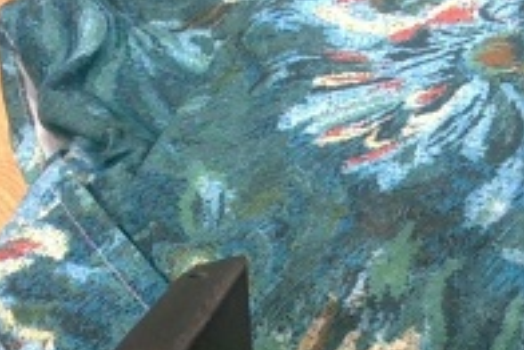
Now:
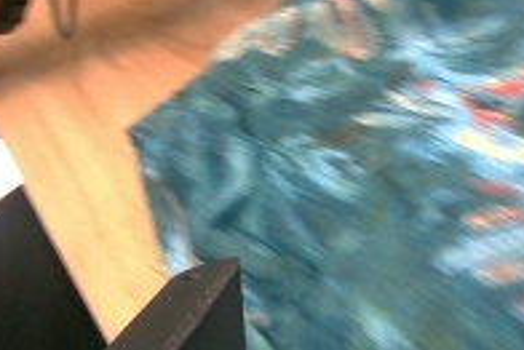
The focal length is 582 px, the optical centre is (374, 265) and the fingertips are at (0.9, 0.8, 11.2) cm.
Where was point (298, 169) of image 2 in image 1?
[163, 50]
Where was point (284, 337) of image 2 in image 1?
[109, 192]
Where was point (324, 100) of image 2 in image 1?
out of view
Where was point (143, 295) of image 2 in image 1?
out of view
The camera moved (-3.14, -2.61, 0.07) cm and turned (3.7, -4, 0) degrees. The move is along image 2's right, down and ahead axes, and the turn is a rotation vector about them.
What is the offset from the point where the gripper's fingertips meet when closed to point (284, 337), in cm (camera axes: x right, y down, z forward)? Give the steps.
In image 1: (109, 192)
Lens distortion: small
Without the rotation = (109, 192) rotated by (-3.7, 4, 0) degrees = (158, 231)
Parallax in x = 158 - 284 = -126 px
Pixels from centre = 158 - 374 = -216 px
Depth = (focal length * move right - pixels from centre * move ahead) / parallax = (582 * (-3.14) - (-216) * 0.07) / (-126) = (-1827.48 - (-15.12)) / (-126) = -1812.36 / (-126) = 14.4 cm
Right of the camera = (x - centre x) * depth / focal length = (284 - 374) * 14.4 / 582 = -2.2 cm
Down from the camera = (y - centre y) * depth / focal length = (337 - 265) * 14.4 / 582 = 1.8 cm
From the fingertips = (right, down, depth) - fingertips = (-2.2, 1.8, 14.4) - (0.9, 0.8, 11.2) = (-3.1, 1.0, 3.2) cm
Between the fingers? no
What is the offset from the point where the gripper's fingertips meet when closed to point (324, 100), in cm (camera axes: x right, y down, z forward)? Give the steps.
In image 1: out of view, so can't triangulate
Depth by eye ~ 20.8 cm
Right of the camera = (x - centre x) * depth / focal length = (324 - 374) * 20.8 / 582 = -1.8 cm
Down from the camera = (y - centre y) * depth / focal length = (100 - 265) * 20.8 / 582 = -5.9 cm
From the fingertips = (right, down, depth) - fingertips = (-1.8, -5.9, 20.8) - (0.9, 0.8, 11.2) = (-2.7, -6.7, 9.6) cm
Between the fingers? no
